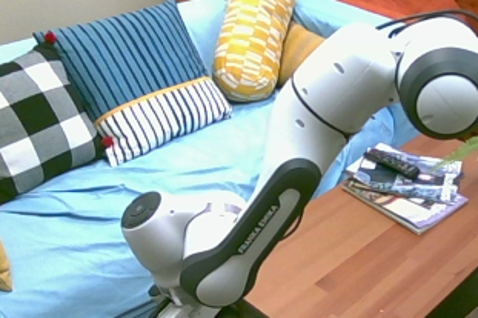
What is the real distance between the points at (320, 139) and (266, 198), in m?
0.100
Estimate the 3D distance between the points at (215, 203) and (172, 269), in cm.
11.8
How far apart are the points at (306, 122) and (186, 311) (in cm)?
39.3
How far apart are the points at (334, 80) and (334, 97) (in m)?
0.020
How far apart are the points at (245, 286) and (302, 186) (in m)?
0.164
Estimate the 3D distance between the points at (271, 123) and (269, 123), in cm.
0.6
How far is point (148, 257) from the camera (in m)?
0.865
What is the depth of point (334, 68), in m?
0.721
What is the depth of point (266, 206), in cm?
76.2
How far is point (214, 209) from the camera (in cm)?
86.3
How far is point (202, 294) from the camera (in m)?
0.808
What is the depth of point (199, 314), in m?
0.982
